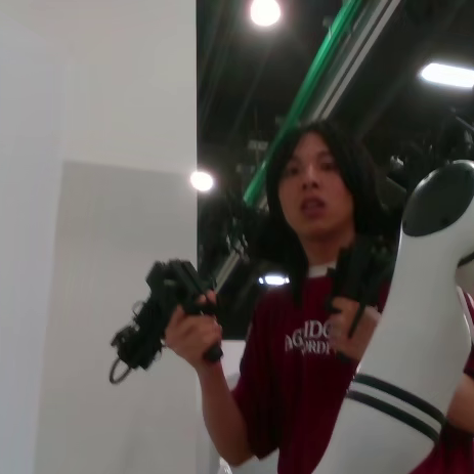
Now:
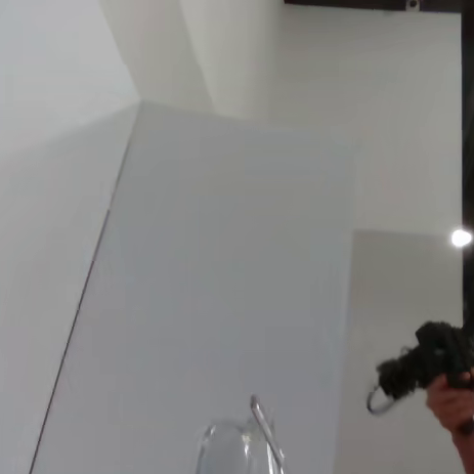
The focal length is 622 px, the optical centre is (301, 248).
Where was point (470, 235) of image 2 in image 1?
[211, 180]
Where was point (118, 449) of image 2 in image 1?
out of view
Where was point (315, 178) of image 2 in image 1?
[13, 93]
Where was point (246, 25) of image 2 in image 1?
out of view
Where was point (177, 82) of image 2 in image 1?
out of view
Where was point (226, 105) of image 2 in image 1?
out of view
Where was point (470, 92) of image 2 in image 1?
[207, 27]
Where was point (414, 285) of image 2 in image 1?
[148, 225]
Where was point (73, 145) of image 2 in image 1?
out of view
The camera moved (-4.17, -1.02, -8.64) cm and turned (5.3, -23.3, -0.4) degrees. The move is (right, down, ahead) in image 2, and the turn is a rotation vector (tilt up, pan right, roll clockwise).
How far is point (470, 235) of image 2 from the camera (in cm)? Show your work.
Same point in image 1: (211, 180)
Lens distortion: small
Corrected for the turn = (211, 180) rotated by (-5.3, 23.3, 0.4) degrees = (469, 238)
Shift in y = 238 - 235 = 3 px, too small to triangulate
Estimated depth ≈ 586.2 cm
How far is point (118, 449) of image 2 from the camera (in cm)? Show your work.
Same point in image 1: out of view, so can't triangulate
Estimated depth ≈ 84.7 cm
